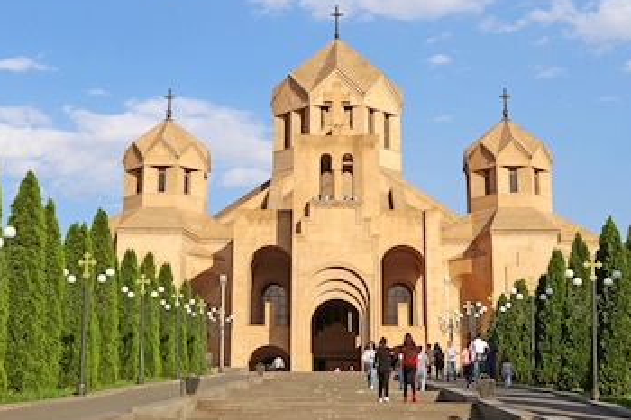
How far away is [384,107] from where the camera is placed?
55.1 m

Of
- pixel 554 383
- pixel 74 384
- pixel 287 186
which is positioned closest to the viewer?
pixel 74 384

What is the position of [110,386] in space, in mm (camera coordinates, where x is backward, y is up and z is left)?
(-27750, -4810, 5584)

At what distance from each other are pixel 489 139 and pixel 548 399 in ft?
108

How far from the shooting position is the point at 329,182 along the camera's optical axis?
53555mm

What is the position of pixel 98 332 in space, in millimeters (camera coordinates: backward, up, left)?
(-27707, -3343, 5938)

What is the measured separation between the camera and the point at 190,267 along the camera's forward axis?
2055 inches

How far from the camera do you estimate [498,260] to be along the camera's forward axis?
166ft

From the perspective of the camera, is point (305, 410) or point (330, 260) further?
point (330, 260)

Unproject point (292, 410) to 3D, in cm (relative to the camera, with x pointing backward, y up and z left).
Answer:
(-1682, -329, 37)

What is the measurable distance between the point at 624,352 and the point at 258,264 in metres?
30.8

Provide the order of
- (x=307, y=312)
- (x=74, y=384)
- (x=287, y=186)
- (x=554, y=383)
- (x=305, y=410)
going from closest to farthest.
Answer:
(x=305, y=410)
(x=74, y=384)
(x=554, y=383)
(x=307, y=312)
(x=287, y=186)

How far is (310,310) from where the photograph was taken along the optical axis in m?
46.9

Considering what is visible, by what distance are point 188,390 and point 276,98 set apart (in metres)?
38.2

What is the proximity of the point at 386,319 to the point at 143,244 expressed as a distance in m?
14.5

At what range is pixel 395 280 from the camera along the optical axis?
55859 mm

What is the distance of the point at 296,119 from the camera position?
5461cm

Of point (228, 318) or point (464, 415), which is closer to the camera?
point (464, 415)

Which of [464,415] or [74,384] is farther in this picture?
[74,384]

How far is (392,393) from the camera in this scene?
2492 centimetres

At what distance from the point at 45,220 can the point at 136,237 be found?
89.3 feet

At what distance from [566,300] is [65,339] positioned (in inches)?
551

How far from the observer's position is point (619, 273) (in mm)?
24213
